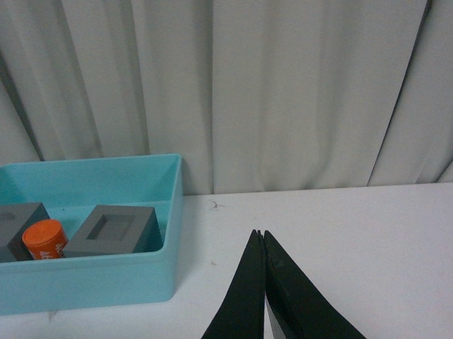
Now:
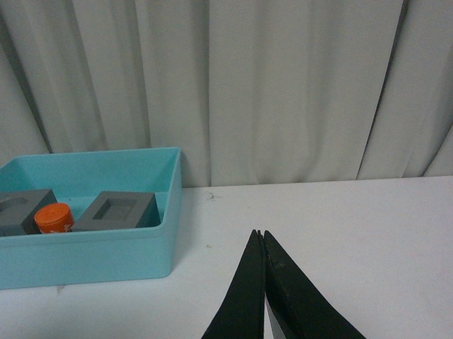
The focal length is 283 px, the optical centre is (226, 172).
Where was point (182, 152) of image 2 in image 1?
[183, 158]
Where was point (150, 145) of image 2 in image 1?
[148, 152]
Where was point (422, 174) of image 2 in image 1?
[437, 180]
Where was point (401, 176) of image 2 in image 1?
[415, 182]
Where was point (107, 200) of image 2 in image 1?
[103, 216]
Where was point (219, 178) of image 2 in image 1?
[223, 185]
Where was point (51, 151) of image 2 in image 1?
[41, 158]
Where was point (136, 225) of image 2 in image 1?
[134, 247]
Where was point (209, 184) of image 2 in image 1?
[212, 192]
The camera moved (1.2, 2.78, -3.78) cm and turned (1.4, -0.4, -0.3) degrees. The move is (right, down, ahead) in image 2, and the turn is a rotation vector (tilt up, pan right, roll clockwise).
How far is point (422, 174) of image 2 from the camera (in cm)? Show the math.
Same point in image 1: (437, 180)
Lens distortion: small
With the camera's turn undone = (437, 180) rotated by (-1.4, 0.4, 0.3) degrees = (440, 188)
Shift in x = 440 − 422 = 18 px
Pixels from centre = 440 − 226 = 214 px
Depth = (focal length × move right − pixels from centre × move ahead) ÷ shift = (283 × 1.2 − 214 × (-3.78)) ÷ 18 = (339.6 − (-808.92)) ÷ 18 = 1148.52 ÷ 18 = 63.8 cm
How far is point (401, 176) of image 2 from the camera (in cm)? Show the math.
Same point in image 1: (415, 182)
Lens distortion: small
With the camera's turn undone = (415, 182) rotated by (-1.4, 0.4, 0.3) degrees = (418, 190)
Shift in x = 418 − 401 = 17 px
Pixels from centre = 418 − 226 = 192 px
Depth = (focal length × move right − pixels from centre × move ahead) ÷ shift = (283 × 1.2 − 192 × (-3.78)) ÷ 17 = (339.6 − (-725.76)) ÷ 17 = 1065.36 ÷ 17 = 62.7 cm
